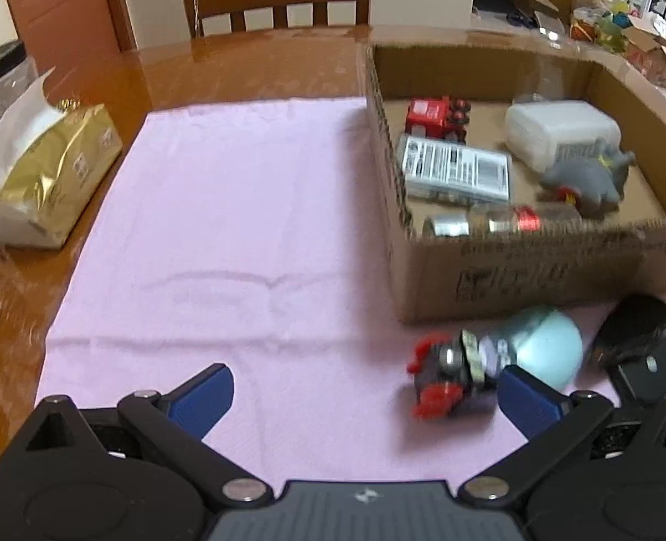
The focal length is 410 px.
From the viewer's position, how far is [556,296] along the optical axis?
22.2cm

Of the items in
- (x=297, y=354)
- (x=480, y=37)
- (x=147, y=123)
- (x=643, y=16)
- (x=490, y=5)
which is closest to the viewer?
(x=297, y=354)

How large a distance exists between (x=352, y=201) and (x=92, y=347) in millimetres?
212

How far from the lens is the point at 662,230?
177 millimetres

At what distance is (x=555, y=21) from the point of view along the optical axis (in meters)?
2.73

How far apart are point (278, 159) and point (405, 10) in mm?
1956

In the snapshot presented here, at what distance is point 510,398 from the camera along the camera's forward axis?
0.386 feet

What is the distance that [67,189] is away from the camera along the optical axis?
11.32 inches

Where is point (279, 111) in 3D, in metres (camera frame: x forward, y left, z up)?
(0.386, 0.055, 0.157)

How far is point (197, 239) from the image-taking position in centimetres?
28.6

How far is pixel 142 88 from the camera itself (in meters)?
0.46

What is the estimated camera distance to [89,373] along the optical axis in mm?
223

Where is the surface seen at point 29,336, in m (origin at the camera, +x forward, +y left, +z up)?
(0.242, 0.227, -0.048)

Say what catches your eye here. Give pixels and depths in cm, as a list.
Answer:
- small black-and-red toy locomotive [445,378]: 16.8 cm
- pale-blue rounded plastic case [548,350]: 19.8 cm

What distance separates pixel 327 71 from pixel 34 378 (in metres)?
0.43

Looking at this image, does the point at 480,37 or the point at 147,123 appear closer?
the point at 147,123

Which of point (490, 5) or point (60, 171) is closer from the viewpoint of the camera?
point (60, 171)

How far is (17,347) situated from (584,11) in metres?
4.09
